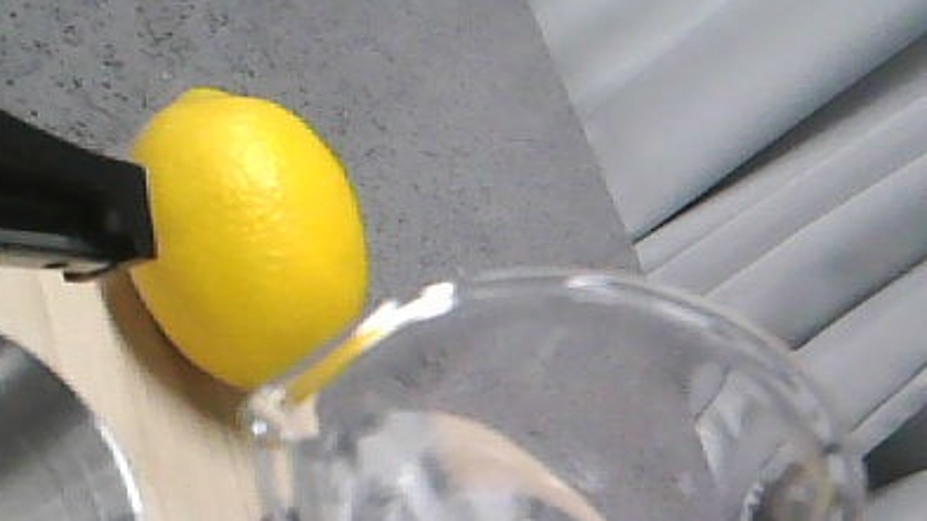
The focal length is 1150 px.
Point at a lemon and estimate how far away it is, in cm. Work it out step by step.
Pixel: (253, 281)
Edge pixels: (141, 294), (339, 162)
Size in the image = √((339 - 141)² + (294 - 162)²) = 238 px
Physical size ≈ 6.4 cm
Depth = focal length × physical size / size in the image = 1150 × 6.4 / 238 = 30.9 cm
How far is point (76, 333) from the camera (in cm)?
30.8
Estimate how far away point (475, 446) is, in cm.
11.4
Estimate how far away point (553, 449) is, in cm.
11.7
